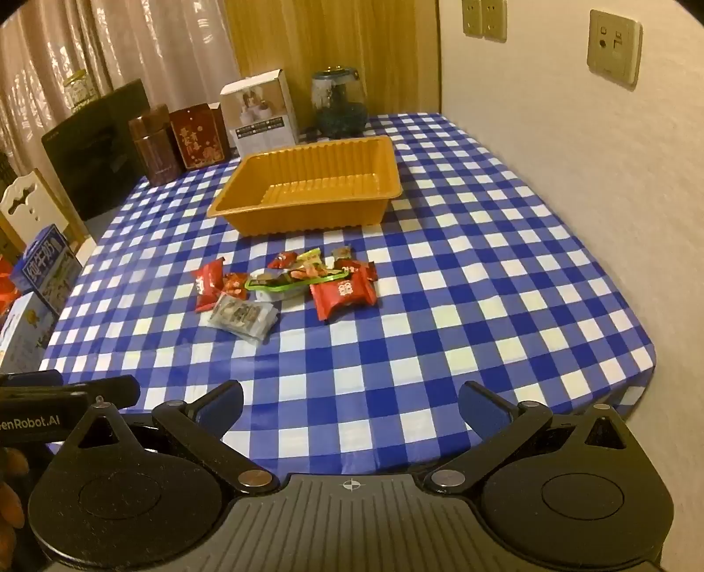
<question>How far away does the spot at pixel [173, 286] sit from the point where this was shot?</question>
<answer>43.2 centimeters</answer>
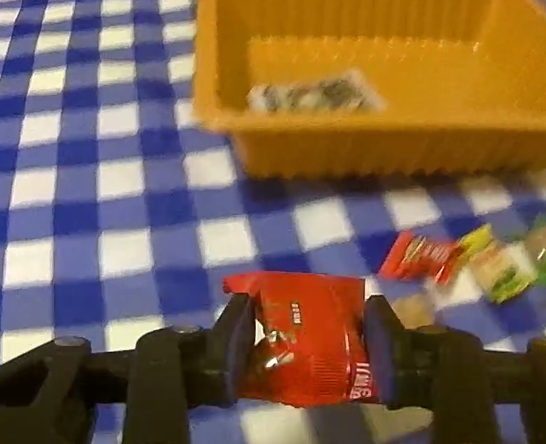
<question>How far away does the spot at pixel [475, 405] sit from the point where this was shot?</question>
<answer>7.3 centimeters</answer>
